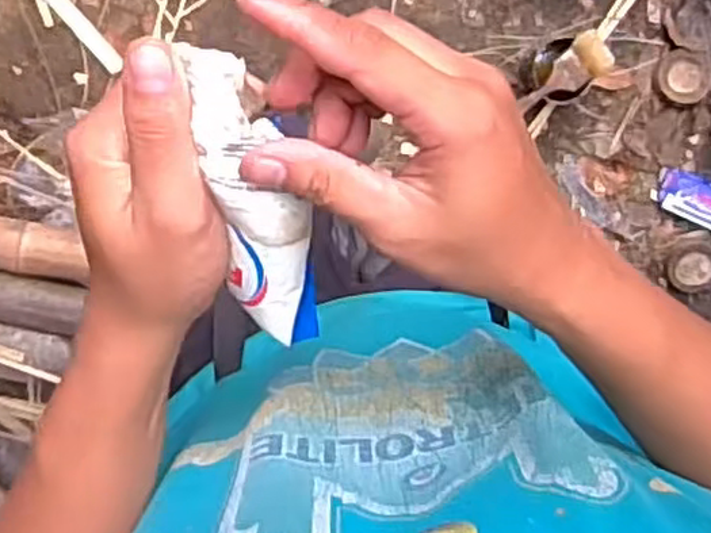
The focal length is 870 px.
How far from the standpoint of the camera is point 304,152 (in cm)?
31.5

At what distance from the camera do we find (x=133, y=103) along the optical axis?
0.317m

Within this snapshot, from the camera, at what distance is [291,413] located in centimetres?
43.8

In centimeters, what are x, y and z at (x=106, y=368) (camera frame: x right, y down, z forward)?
(-10.0, 4.1, 36.7)

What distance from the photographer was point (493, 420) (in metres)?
0.401

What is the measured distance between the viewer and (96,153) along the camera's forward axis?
1.103ft

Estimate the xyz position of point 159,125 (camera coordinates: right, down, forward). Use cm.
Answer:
(-6.9, -5.1, 31.8)

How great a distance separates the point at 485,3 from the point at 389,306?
0.945 m

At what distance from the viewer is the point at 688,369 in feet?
1.172

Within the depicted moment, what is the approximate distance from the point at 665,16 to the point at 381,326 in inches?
43.10

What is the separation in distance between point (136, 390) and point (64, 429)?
3.6cm

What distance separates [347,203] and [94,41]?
1.245m

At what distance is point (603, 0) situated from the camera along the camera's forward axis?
140.7 centimetres

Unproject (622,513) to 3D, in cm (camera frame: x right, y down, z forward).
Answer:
(9.4, 8.6, 29.9)

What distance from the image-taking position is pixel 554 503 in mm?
303

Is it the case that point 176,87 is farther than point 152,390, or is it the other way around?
point 152,390

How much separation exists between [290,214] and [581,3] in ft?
4.014

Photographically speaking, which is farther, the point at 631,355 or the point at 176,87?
the point at 631,355

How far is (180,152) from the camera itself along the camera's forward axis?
1.062ft

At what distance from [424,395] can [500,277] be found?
0.139 metres
